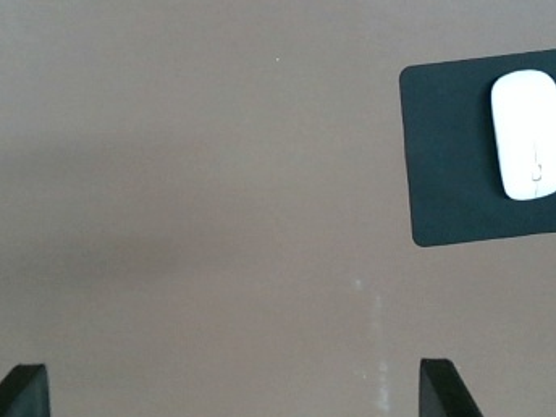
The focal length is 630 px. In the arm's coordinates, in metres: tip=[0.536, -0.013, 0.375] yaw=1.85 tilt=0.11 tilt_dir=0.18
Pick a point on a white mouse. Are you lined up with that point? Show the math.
White mouse: pixel (527, 113)
Where the gripper would land: (268, 123)
Error right in the picture ≈ 0.216 m
Error up in the picture ≈ 0.007 m
Picture right, in the arm's axes = (cos(yaw), sin(yaw)) = (cos(1.85), sin(1.85)) = (-0.276, 0.961)
Picture up, in the arm's axes = (-sin(yaw), cos(yaw)) = (-0.961, -0.276)
Move = error right × picture right + error up × picture up = 0.216 × (-0.276, 0.961) + 0.007 × (-0.961, -0.276) = (-0.066, 0.206) m
Target = tip + move = (0.536, -0.013) + (-0.066, 0.206) = (0.470, 0.193) m
Length of the move = √((-0.066)² + 0.206²) = 0.216 m
Lined up (within 0.02 m)? 0.216 ≥ 0.02, so no
